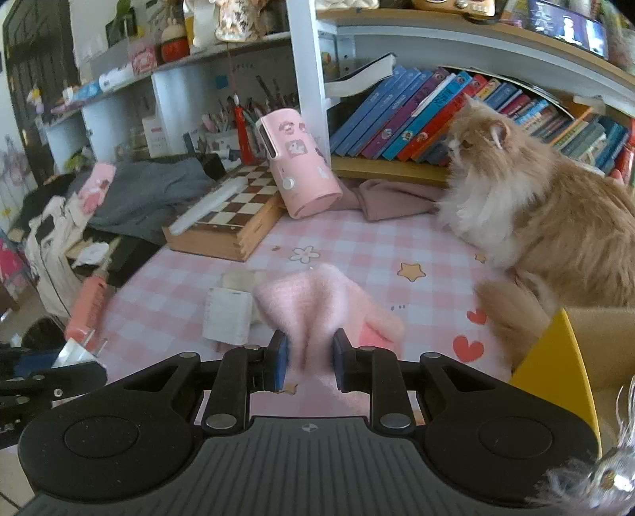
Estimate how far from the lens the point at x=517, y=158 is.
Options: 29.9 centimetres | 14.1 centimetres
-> 29.9 centimetres
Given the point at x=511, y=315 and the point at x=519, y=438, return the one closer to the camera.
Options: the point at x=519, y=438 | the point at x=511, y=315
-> the point at x=519, y=438
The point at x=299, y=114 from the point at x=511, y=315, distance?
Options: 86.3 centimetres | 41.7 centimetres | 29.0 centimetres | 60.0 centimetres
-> 41.7 centimetres
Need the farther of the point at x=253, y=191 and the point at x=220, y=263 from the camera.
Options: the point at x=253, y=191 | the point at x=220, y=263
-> the point at x=253, y=191
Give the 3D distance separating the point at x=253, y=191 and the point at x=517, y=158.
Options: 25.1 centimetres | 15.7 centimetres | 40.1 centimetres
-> 40.1 centimetres
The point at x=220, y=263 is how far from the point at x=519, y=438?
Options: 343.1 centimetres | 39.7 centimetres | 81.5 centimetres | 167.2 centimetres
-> 39.7 centimetres
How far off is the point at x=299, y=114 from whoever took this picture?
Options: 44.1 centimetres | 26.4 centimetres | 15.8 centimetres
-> 44.1 centimetres
